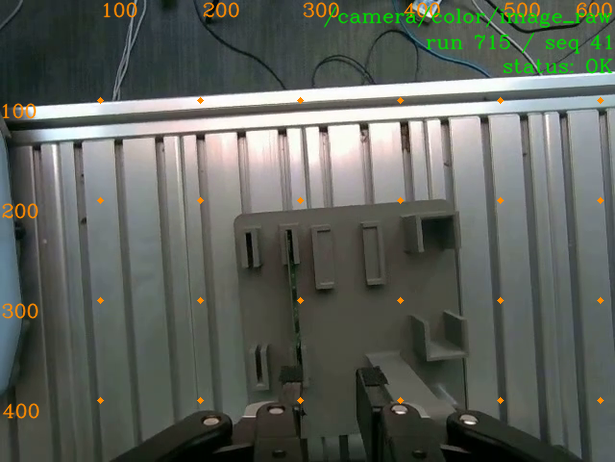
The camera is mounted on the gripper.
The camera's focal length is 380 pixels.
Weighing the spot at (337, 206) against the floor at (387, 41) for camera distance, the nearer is the spot at (337, 206).
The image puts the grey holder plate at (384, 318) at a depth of 362 millimeters.
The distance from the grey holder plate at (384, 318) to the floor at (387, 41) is 1114 millimeters.
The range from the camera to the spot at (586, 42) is 1244 millimeters.
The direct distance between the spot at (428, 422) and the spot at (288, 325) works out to 260 millimeters.
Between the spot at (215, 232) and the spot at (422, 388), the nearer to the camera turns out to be the spot at (422, 388).
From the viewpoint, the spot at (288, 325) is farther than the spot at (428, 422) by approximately 253 millimeters.
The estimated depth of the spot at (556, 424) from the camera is 370 millimeters.
